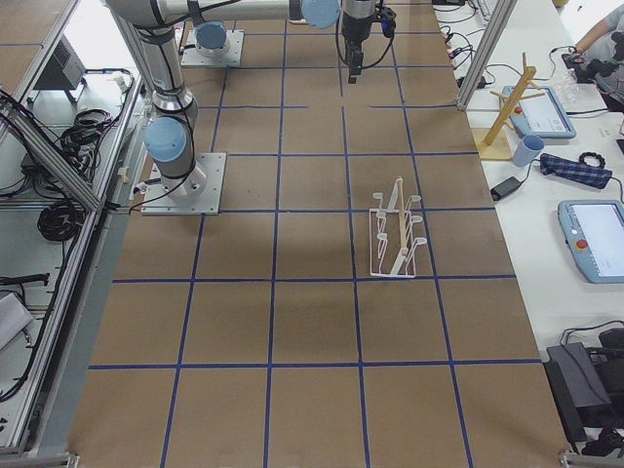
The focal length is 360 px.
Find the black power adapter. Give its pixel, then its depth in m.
(511, 183), 1.301 m
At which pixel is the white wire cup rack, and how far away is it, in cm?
(393, 244), 111.4 cm
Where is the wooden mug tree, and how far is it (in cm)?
(492, 142), 139.8 cm
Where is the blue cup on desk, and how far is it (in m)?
(530, 145), 1.305 m
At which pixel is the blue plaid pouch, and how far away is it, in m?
(590, 170), 1.296 m
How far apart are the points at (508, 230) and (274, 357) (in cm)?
88.0
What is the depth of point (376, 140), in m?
1.323
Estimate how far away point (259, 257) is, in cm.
109.6
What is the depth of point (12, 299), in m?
1.668
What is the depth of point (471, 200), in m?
1.192
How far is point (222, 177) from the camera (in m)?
1.241
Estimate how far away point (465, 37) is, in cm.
174.6
